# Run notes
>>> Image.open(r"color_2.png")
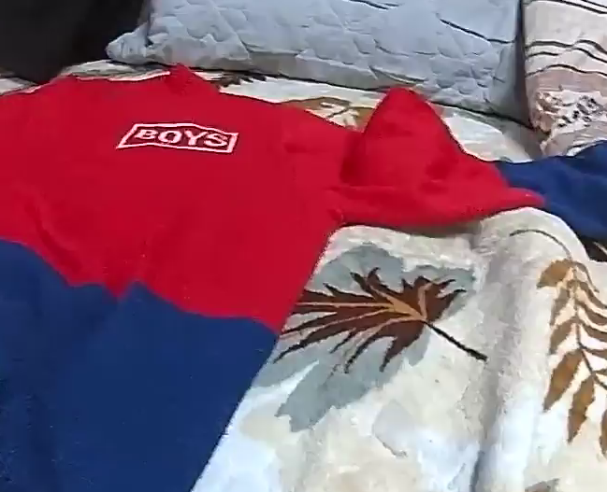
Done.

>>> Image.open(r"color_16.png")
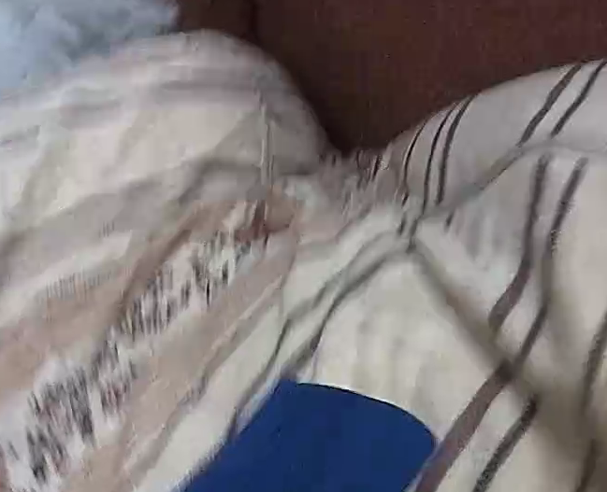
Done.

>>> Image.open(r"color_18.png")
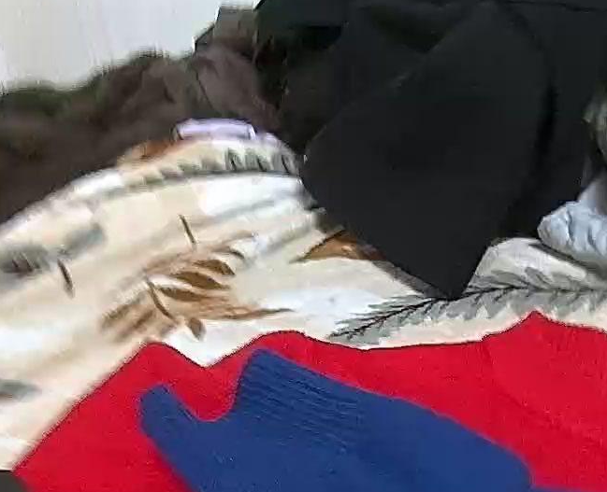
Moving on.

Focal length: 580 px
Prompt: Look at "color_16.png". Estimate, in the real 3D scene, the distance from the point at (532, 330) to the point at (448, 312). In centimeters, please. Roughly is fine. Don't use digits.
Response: Three centimetres

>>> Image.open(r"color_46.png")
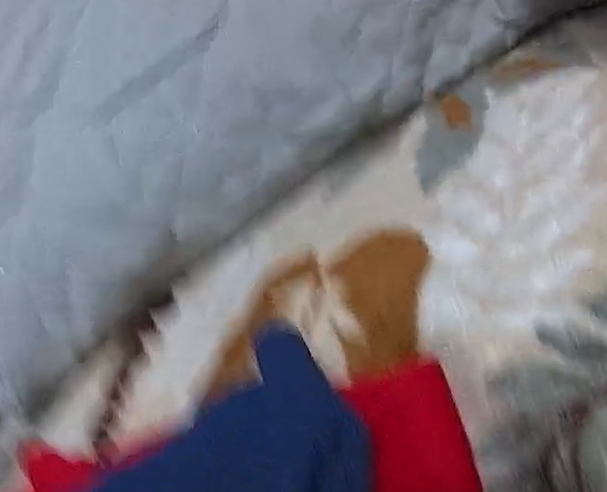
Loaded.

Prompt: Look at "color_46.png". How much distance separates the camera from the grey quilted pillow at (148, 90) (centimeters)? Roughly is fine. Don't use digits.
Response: Twenty-nine centimetres

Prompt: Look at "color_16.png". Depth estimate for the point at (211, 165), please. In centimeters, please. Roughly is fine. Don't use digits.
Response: Twenty-eight centimetres

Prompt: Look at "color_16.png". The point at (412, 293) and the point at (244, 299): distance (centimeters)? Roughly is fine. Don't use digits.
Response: Six centimetres

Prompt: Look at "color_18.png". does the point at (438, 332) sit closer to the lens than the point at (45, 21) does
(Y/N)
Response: Y

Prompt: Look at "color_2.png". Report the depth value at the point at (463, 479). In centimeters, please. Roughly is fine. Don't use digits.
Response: Twenty centimetres

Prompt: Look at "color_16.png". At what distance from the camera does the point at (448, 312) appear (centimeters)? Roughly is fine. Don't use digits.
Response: Fifteen centimetres

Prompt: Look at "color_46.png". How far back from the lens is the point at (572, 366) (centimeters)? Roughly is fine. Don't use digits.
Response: Fourteen centimetres

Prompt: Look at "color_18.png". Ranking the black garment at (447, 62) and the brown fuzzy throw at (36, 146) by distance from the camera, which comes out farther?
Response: The brown fuzzy throw

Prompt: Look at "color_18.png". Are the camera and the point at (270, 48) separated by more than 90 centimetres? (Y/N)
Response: N

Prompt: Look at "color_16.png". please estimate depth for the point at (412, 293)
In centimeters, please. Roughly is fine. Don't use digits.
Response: Sixteen centimetres

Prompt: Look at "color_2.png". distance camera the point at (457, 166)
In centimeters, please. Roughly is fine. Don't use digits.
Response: Forty centimetres

